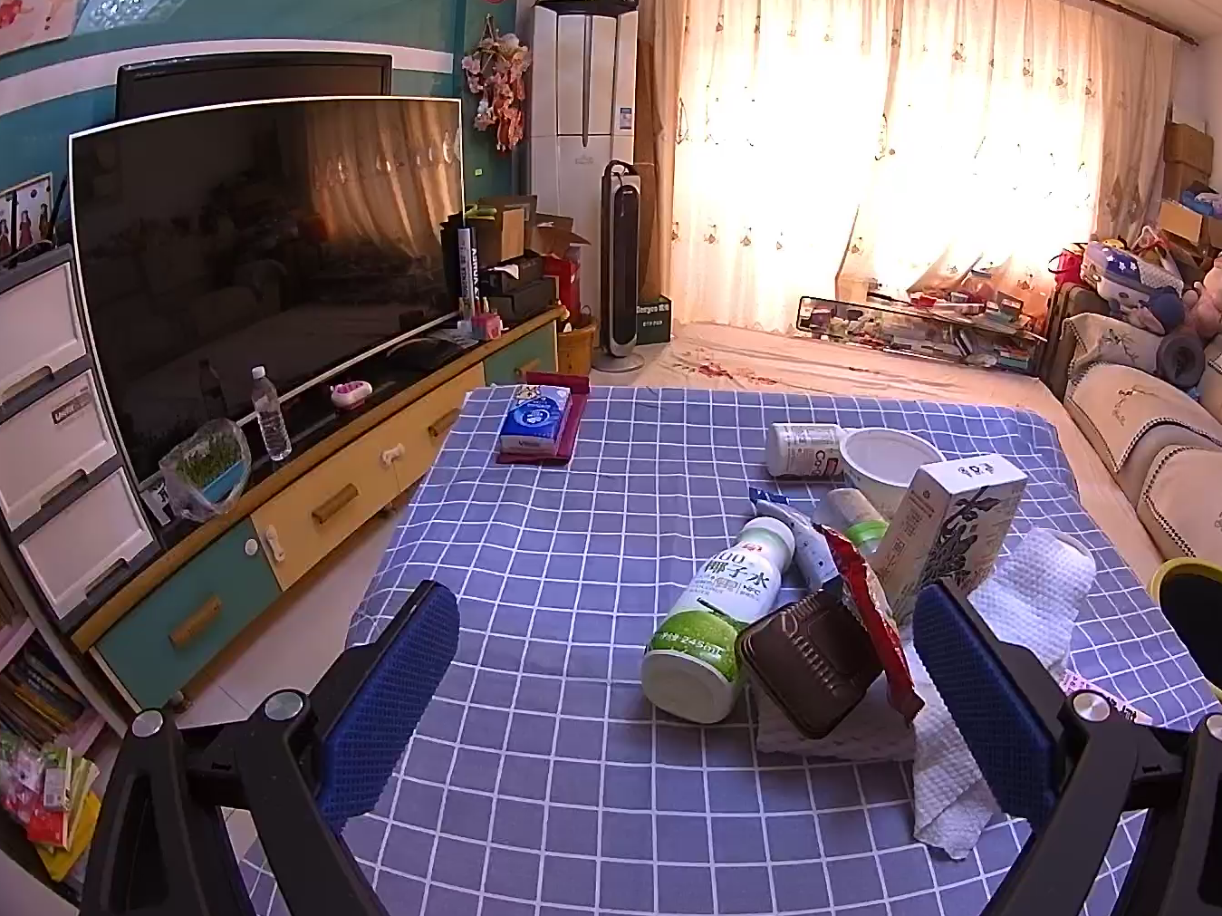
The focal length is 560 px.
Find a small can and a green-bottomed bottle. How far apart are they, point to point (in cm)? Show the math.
Small can: at (803, 450), depth ≈ 47.5 cm
Green-bottomed bottle: at (713, 627), depth ≈ 27.2 cm
Offset across the image ≈ 12.4 cm
Depth offset = 47.5 − 27.2 = 20.3 cm
Straight-line distance = √(offset across the image² + depth offset²) = √(12.4² + 20.3²) = 23.8 cm
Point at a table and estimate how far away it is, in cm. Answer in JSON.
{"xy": [520, 835], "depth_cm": 20.9}
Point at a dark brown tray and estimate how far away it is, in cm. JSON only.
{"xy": [813, 668], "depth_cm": 24.1}
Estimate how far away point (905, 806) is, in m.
0.224
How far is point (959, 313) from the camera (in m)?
2.469
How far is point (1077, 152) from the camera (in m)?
2.068
